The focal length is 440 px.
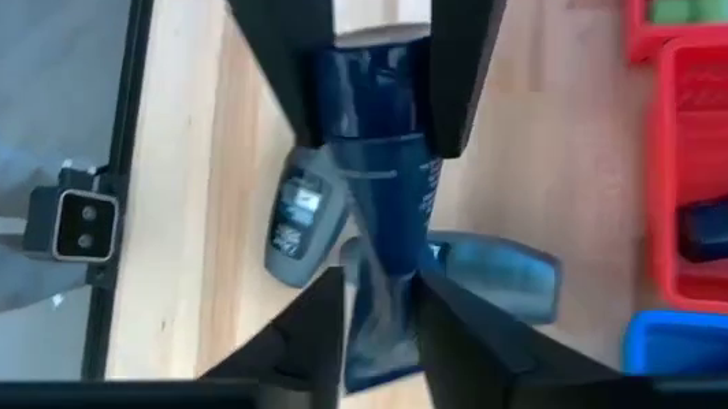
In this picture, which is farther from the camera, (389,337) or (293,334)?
(389,337)

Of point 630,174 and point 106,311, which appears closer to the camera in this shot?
point 630,174

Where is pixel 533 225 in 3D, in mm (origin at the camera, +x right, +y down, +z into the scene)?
(93, 11, 247)

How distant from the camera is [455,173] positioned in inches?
10.32

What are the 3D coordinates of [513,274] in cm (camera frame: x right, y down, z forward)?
(6.9, 3.2, 20.7)

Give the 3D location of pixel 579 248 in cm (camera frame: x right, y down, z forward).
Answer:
(11.5, 2.4, 24.0)

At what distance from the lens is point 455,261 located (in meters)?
0.217

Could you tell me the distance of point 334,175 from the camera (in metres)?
0.240

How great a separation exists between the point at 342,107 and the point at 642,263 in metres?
0.216

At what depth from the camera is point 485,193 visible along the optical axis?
0.840 ft

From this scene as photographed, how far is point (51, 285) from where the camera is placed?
301mm

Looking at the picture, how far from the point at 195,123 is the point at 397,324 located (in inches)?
10.08

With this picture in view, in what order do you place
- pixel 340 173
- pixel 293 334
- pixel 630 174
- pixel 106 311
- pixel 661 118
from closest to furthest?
pixel 293 334 → pixel 340 173 → pixel 661 118 → pixel 630 174 → pixel 106 311

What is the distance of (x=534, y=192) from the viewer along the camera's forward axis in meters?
0.250

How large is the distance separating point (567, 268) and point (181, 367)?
24.3 centimetres

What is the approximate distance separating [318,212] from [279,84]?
0.153 meters

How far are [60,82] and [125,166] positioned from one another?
0.106m

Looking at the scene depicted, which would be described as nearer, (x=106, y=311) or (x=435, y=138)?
(x=435, y=138)

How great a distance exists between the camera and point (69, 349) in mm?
304

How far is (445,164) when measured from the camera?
264mm

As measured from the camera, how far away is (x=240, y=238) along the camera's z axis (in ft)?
0.937

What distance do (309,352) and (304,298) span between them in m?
0.021

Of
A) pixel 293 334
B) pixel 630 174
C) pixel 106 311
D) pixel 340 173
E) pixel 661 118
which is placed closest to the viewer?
pixel 293 334
